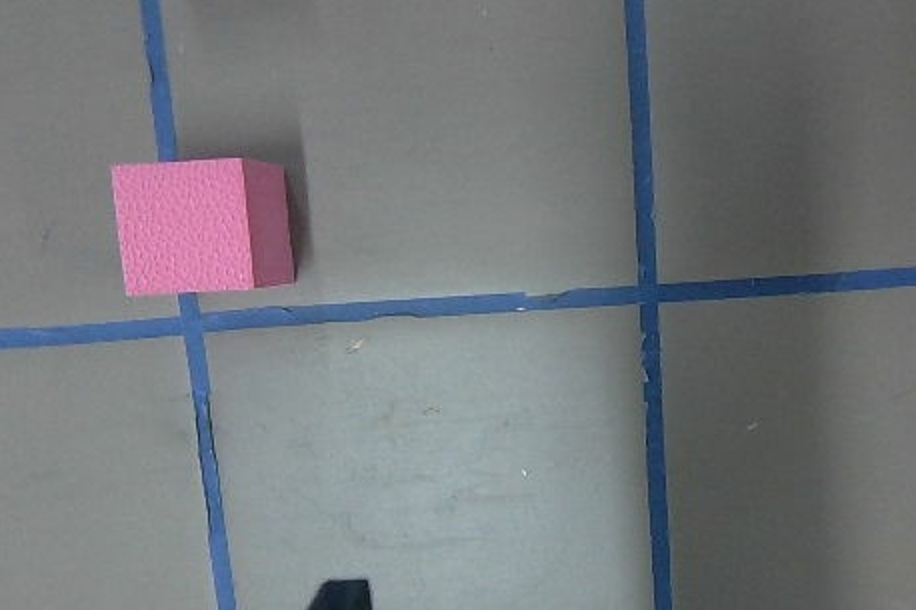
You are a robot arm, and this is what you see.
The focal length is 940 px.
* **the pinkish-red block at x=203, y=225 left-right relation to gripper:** left
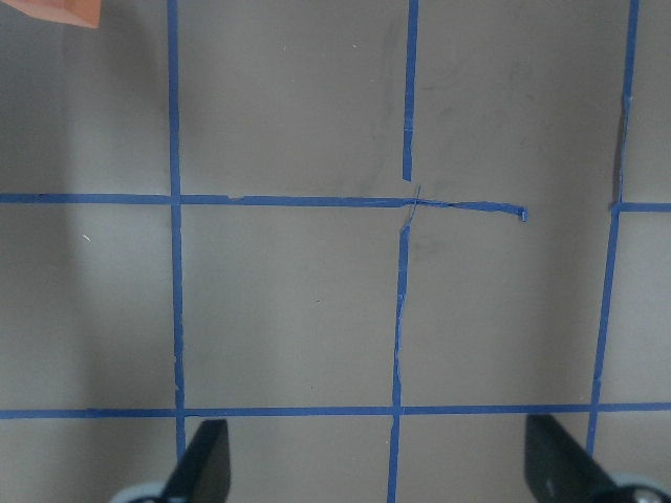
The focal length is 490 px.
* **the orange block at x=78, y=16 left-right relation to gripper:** left
